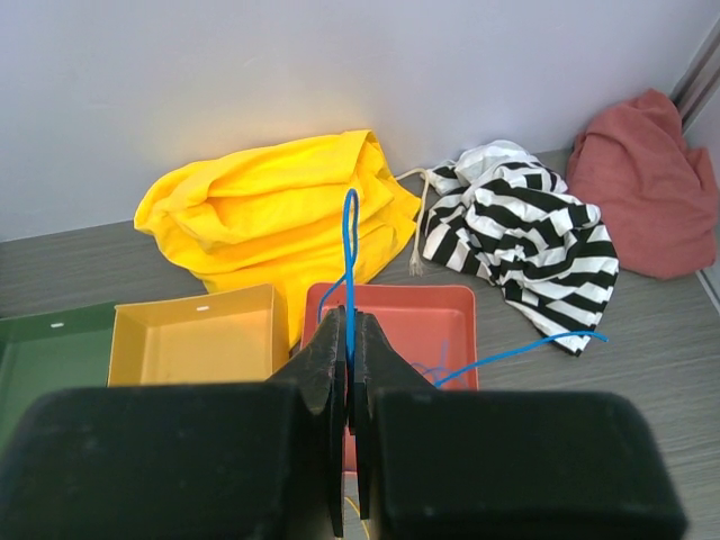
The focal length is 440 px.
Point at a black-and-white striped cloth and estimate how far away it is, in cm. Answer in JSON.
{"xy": [509, 230], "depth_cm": 49.3}
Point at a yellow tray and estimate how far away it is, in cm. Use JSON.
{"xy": [223, 336], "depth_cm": 52.3}
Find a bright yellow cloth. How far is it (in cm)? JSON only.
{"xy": [245, 218], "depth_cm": 48.0}
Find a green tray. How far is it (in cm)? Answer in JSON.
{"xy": [51, 351], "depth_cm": 54.2}
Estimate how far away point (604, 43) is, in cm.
48.1
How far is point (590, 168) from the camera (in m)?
0.55
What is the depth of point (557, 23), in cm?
45.4
